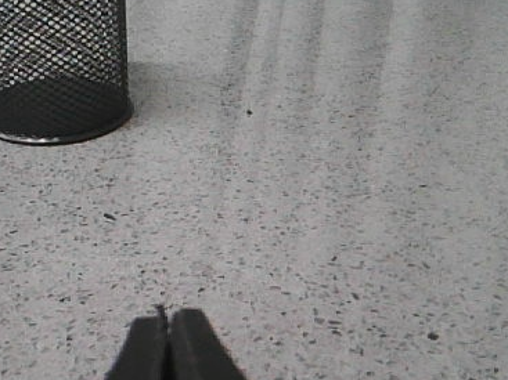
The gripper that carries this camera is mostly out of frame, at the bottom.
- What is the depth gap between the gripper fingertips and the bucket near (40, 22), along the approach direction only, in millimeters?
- It's 221 mm.
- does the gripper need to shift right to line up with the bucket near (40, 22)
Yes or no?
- no
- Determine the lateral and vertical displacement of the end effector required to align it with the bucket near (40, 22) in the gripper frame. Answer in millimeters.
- Shift 57 mm to the left and 29 mm up.
